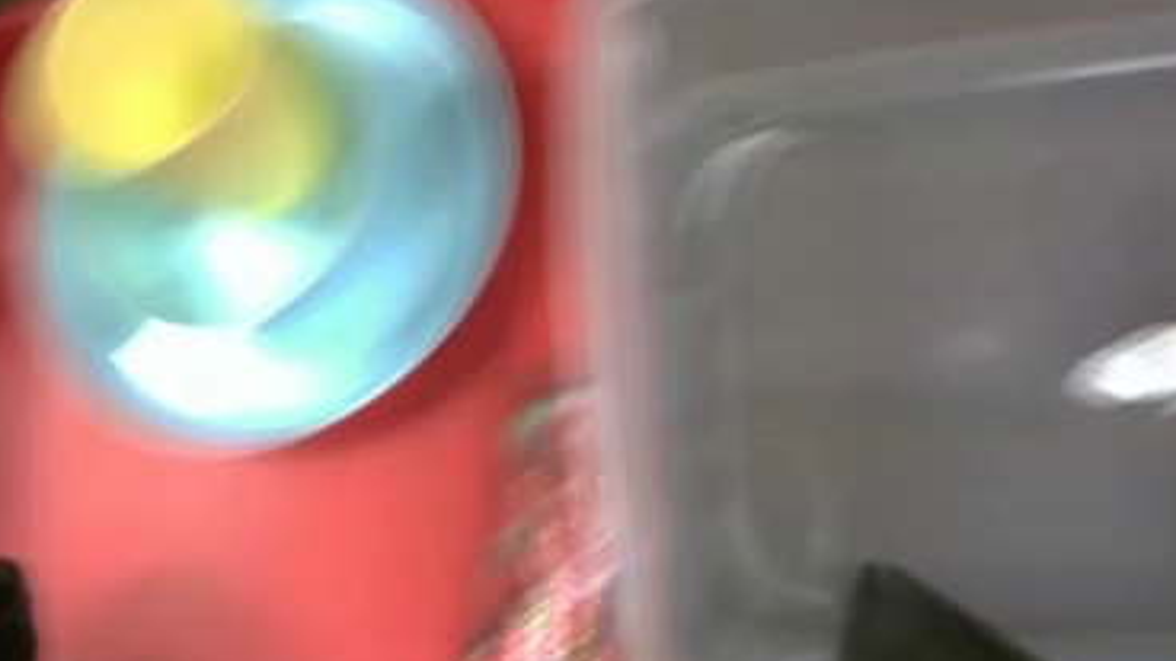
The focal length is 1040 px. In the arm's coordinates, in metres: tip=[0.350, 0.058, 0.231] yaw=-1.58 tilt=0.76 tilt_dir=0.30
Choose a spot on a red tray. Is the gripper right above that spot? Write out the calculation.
Red tray: at (250, 582)
Spot straight below the gripper: (620, 571)
Error right in the picture ≈ -0.138 m
Error up in the picture ≈ -0.009 m
Picture right, in the arm's axes = (cos(yaw), sin(yaw)) = (cos(-1.58), sin(-1.58)) = (-0.009, -1.000)
Picture up, in the arm's axes = (-sin(yaw), cos(yaw)) = (1.000, -0.009)
Move = error right × picture right + error up × picture up = -0.138 × (-0.009, -1.000) + (-0.009) × (1.000, -0.009) = (-0.008, 0.138) m
New position = tip + move = (0.350, 0.058) + (-0.008, 0.138) = (0.342, 0.196) m
Distance to move = √((-0.008)² + 0.138²) = 0.138 m
Lined up (within 0.02 m)? 0.138 ≥ 0.02, so no
